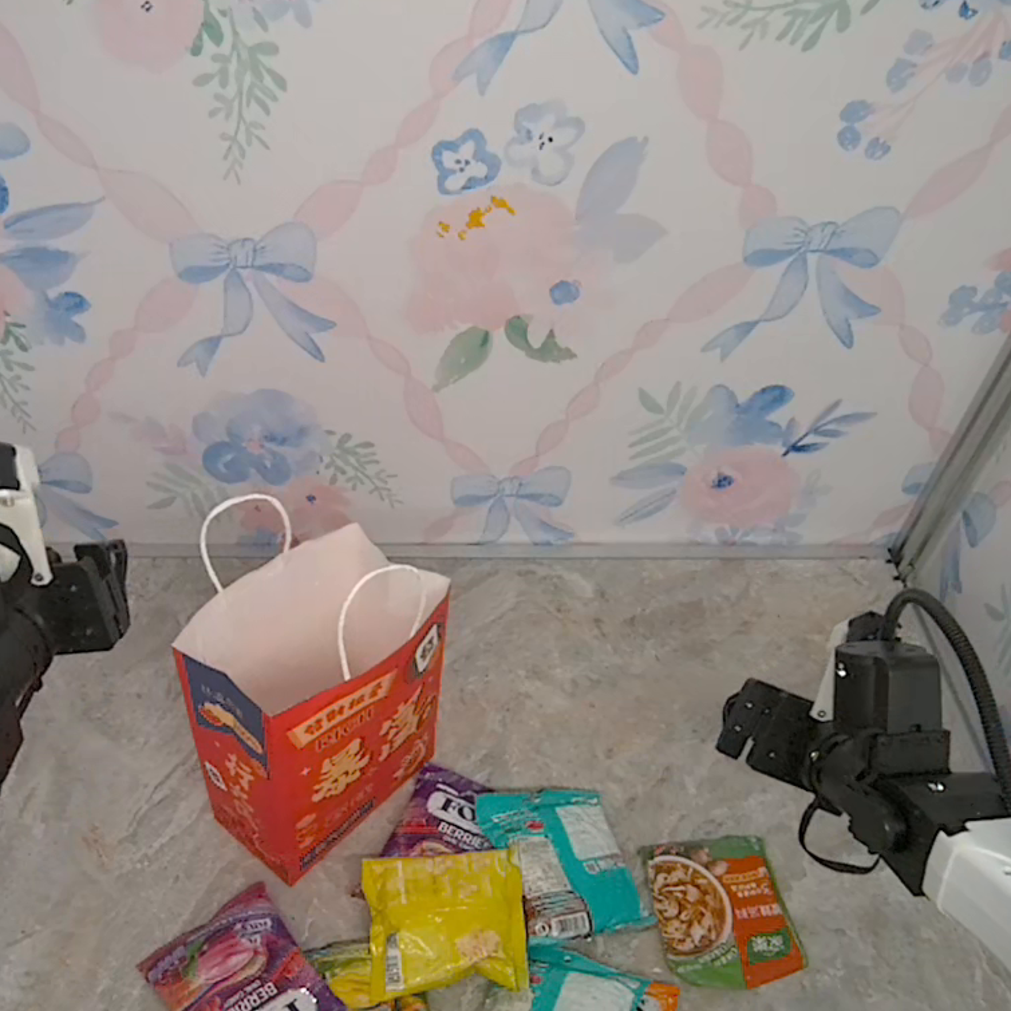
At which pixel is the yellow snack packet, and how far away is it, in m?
(434, 919), 0.876 m
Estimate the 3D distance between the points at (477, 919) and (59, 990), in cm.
37.7
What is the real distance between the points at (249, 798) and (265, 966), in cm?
14.4
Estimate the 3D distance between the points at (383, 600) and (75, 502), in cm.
51.9
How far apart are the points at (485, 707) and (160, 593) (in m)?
0.41
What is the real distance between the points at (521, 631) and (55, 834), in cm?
55.3
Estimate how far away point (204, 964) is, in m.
0.87
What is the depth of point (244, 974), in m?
0.86
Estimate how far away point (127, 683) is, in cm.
110.7
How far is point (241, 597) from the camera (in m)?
0.85
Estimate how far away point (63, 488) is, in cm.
120.6
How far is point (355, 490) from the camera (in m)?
1.20
